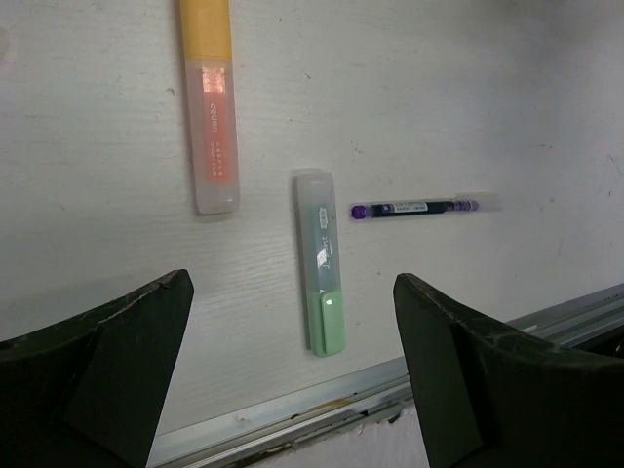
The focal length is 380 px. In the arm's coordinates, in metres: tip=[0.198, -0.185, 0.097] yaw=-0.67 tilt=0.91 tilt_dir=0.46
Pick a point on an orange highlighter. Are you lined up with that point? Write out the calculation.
Orange highlighter: at (205, 17)
Going straight down, the gripper lands at: (227, 255)
Gap right in the image ≈ -0.017 m
Gap up in the image ≈ 0.121 m
Image right, in the arm's axes = (cos(yaw), sin(yaw)) = (cos(-0.67), sin(-0.67)) = (0.784, -0.621)
Image up, in the arm's axes = (-sin(yaw), cos(yaw)) = (0.621, 0.784)
Move = gap right × image right + gap up × image up = -0.017 × (0.784, -0.621) + 0.121 × (0.621, 0.784) = (0.062, 0.105) m
Target = tip + move = (0.198, -0.185) + (0.062, 0.105) = (0.260, -0.080) m
Length of the move = √(0.062² + 0.105²) = 0.122 m
Lined up (within 0.02 m)? 0.122 ≥ 0.02, so no
